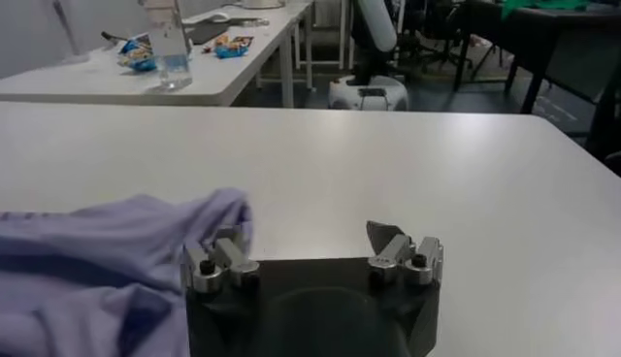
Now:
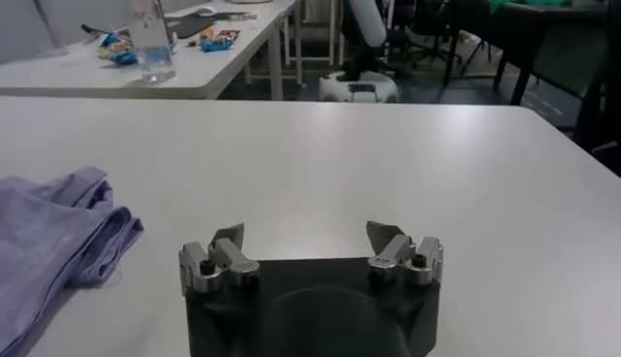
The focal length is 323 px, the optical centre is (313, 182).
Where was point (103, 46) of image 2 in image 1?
[122, 52]
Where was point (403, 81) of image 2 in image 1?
[413, 84]
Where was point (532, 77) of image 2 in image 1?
[544, 81]
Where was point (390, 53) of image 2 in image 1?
[400, 57]
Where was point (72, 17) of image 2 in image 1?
[93, 25]
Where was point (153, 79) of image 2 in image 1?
[171, 86]
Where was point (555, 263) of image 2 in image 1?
[566, 273]
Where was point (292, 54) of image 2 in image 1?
[302, 58]
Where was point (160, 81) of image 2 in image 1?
[178, 88]
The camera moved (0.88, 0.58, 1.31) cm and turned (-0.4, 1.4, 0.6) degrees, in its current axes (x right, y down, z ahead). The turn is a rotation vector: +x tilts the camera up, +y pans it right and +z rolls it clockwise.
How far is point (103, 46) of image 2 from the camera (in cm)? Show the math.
Same point in image 1: (122, 52)
Lens distortion: small
Without the rotation = (122, 52) rotated by (0.4, -1.4, -0.6) degrees = (109, 49)
Shift in x = 109 − 103 = 6 px, too small to triangulate
Depth ≈ 92.2 cm
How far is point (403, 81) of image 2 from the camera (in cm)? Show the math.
Same point in image 1: (413, 84)
Lens distortion: small
Without the rotation = (413, 84) rotated by (0.4, -1.4, -0.6) degrees = (404, 81)
Shift in x = 404 − 403 = 1 px, too small to triangulate
Depth ≈ 308.0 cm
